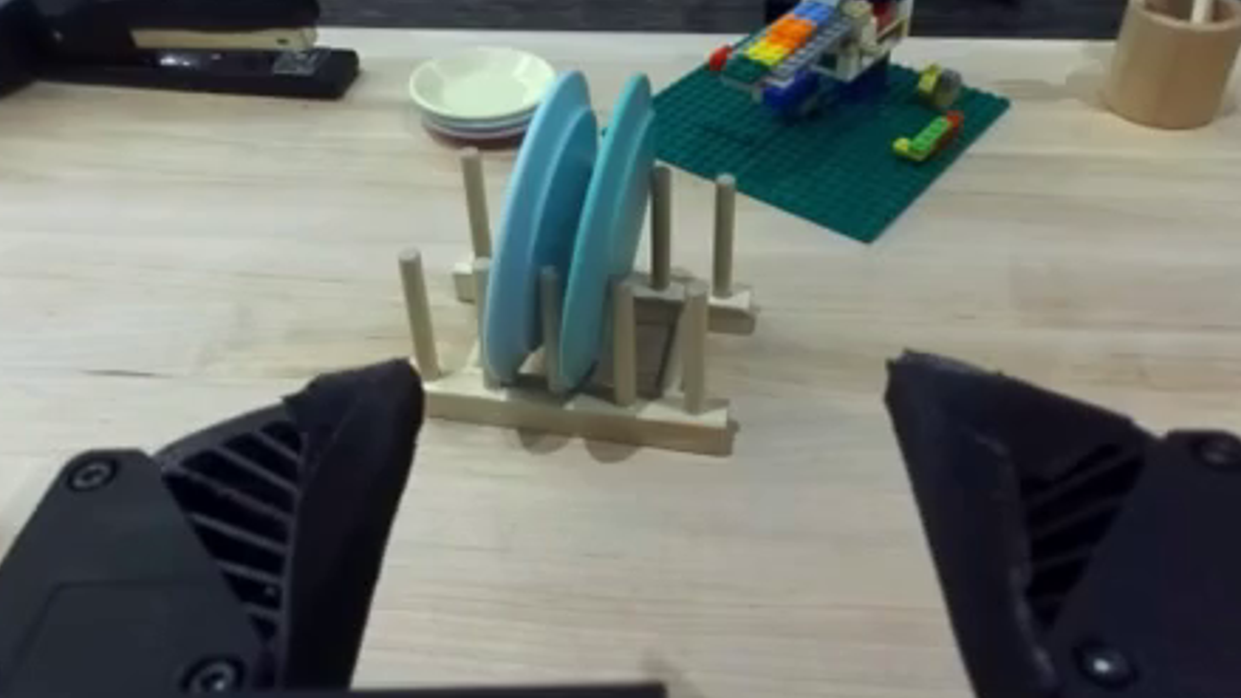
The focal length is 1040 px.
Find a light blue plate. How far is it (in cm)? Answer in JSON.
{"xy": [558, 154], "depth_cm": 33.7}
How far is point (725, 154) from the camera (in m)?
0.530
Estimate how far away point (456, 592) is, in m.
0.334
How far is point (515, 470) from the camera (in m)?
0.372
